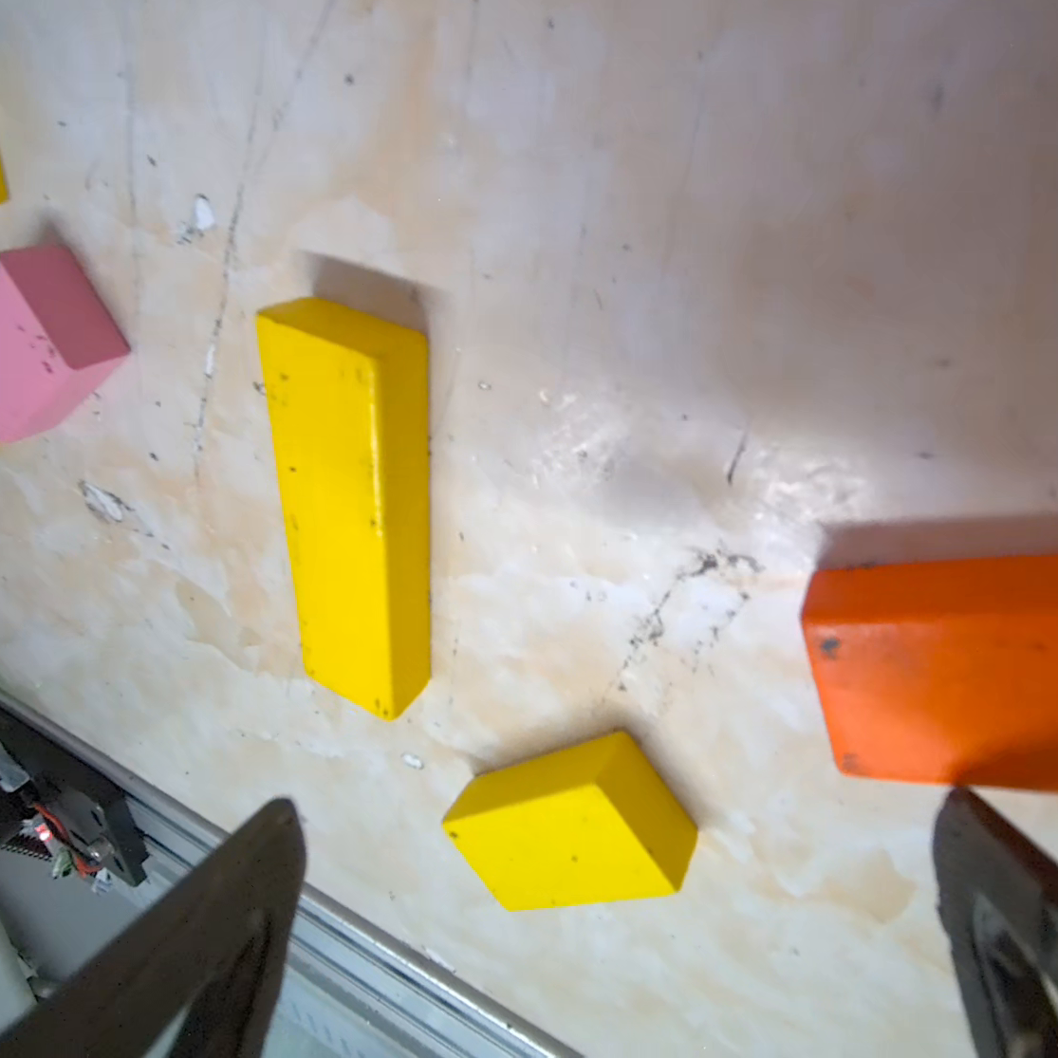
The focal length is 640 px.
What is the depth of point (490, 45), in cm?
9.5
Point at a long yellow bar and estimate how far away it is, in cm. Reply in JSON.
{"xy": [344, 363], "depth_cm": 11.3}
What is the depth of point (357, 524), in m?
0.128
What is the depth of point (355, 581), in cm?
13.5
